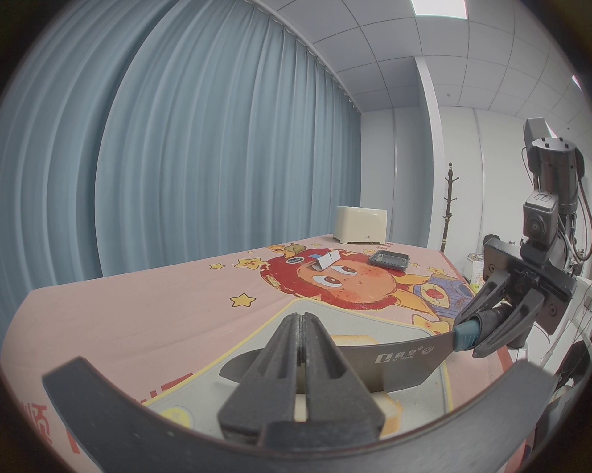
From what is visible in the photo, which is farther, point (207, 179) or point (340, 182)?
point (340, 182)

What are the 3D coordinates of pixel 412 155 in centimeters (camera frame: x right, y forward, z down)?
(184.4, 202.7, -128.2)

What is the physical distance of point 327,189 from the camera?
1.78 m

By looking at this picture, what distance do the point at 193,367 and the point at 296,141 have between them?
1.51 meters

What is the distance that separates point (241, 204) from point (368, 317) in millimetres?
956

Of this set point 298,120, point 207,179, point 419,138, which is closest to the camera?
point 207,179

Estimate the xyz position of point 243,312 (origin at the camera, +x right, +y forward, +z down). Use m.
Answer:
(-0.067, 0.188, 0.097)

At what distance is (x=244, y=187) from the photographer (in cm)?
97.1

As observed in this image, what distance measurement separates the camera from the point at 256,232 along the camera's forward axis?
1126mm

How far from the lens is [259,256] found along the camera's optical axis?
0.42m

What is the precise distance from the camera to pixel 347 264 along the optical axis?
0.40 metres

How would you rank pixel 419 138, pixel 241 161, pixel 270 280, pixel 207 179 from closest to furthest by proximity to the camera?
pixel 270 280, pixel 207 179, pixel 241 161, pixel 419 138

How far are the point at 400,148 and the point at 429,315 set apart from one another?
9.581 feet

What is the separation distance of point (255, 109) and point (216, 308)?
1208 mm

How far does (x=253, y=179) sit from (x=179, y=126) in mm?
553

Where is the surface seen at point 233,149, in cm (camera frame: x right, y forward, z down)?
(-37.7, 85.9, -52.9)

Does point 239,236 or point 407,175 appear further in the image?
point 407,175

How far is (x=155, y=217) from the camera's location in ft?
2.04

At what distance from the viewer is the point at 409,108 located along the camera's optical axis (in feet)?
6.21

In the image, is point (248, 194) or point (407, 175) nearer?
point (248, 194)

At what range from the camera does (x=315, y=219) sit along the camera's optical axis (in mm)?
1678

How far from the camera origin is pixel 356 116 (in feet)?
7.53

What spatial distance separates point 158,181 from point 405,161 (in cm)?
300.0
